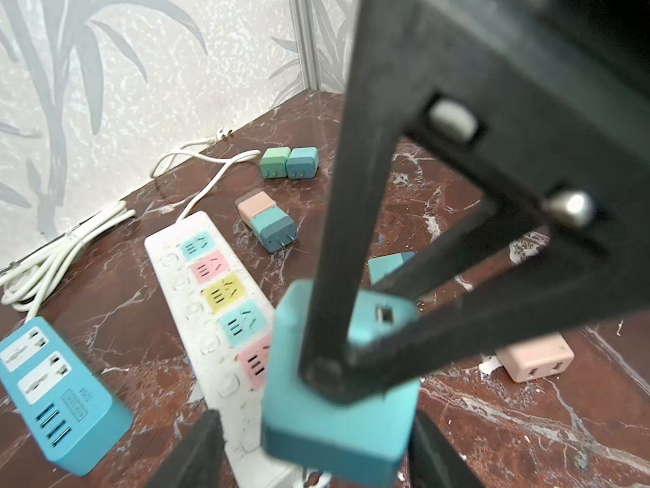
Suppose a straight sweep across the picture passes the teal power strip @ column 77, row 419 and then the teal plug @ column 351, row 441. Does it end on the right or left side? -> right
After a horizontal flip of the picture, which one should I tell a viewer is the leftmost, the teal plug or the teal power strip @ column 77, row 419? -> the teal plug
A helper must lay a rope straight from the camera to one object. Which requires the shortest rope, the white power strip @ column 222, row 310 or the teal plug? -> the teal plug
